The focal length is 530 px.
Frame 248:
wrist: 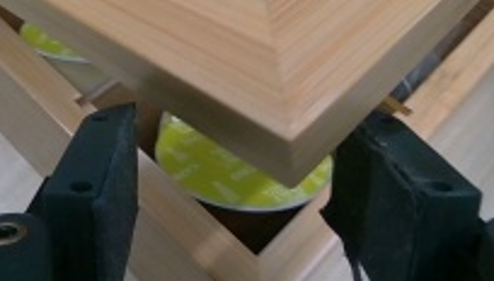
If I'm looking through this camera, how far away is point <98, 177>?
7.6 cm
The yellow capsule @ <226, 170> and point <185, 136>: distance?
1.9 cm
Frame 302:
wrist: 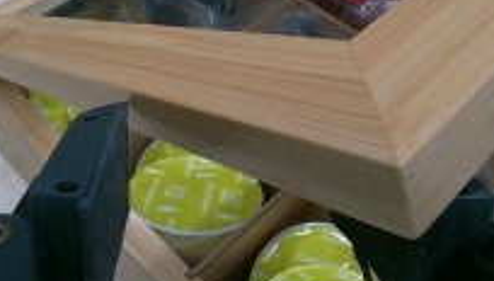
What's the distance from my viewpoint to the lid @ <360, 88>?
8.6 cm
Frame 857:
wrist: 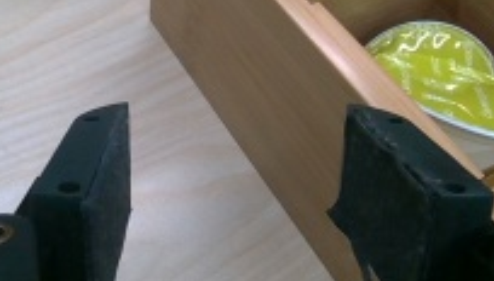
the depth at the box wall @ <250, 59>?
18.2 cm
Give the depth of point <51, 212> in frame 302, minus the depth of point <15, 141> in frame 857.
-12.4 cm
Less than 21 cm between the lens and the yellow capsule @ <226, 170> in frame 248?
yes
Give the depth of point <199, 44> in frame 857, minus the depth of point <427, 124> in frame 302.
13.4 cm
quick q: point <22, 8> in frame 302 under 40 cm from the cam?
yes
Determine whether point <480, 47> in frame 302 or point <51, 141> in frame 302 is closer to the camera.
point <480, 47> in frame 302
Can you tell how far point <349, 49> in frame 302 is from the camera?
9.6 cm
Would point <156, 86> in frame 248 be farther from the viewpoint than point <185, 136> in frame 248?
no
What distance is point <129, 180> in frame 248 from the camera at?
9.5 cm
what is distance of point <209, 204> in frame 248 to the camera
14.2 cm
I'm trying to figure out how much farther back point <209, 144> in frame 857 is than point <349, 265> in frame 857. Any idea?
3.3 cm
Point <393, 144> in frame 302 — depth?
7.4 cm
